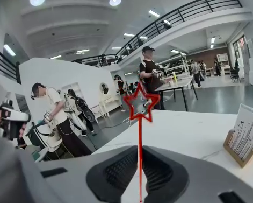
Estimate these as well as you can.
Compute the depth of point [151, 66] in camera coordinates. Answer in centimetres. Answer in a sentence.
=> The estimated depth of point [151, 66] from the camera is 163.8 centimetres.
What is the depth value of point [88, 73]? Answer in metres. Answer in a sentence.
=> The camera is separated from point [88, 73] by 3.689 metres.
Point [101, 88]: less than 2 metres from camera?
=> No.
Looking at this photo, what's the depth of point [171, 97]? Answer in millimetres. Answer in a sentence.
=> The distance between the lens and point [171, 97] is 2901 millimetres.
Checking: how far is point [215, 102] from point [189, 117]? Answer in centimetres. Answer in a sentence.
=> The distance from point [215, 102] to point [189, 117] is 212.2 centimetres.
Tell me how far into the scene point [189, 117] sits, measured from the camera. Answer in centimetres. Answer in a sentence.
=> In camera coordinates, point [189, 117] has a depth of 34.6 centimetres.
